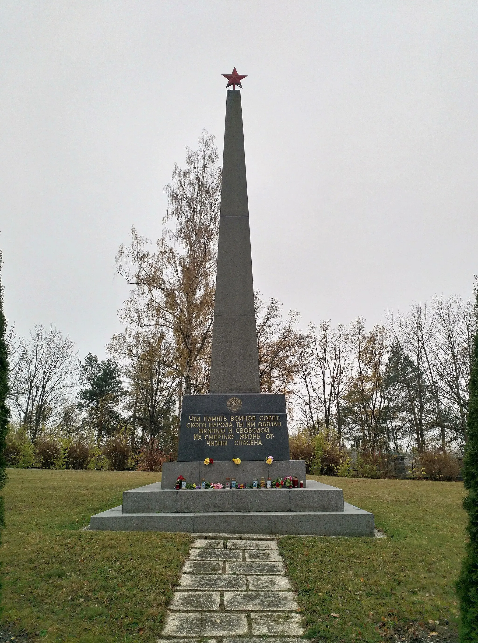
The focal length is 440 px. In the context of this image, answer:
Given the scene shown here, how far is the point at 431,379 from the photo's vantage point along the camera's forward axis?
2441 cm

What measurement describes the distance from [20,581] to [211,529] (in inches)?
103

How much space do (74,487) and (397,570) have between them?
7.29 meters

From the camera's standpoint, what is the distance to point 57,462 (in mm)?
16781

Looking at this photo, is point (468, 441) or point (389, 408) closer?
point (468, 441)

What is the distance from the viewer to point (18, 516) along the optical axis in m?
7.07

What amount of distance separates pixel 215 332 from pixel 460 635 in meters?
6.16

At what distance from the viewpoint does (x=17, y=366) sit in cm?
2873

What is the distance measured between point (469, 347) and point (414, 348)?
15.6 feet

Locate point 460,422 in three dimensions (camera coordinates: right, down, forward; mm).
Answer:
(11058, 5032, 21875)

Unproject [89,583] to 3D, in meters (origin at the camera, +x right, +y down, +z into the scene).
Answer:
(-1.47, 2.57, 4.32)

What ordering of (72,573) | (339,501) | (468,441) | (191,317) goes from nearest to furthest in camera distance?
(468,441), (72,573), (339,501), (191,317)

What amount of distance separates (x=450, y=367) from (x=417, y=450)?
19.0 feet

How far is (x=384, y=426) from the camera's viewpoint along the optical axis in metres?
28.5

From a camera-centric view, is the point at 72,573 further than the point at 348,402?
No

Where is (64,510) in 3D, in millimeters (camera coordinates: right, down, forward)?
(-3025, 3268, 7590)

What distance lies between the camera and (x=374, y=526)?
21.7 ft

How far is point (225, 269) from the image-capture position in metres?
8.84

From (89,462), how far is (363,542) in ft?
45.5

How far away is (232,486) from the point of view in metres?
7.15

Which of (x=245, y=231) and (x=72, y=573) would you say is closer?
(x=72, y=573)

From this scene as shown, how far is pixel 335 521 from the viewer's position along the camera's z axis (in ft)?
20.7

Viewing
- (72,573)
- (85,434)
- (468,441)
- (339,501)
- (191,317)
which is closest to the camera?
(468,441)
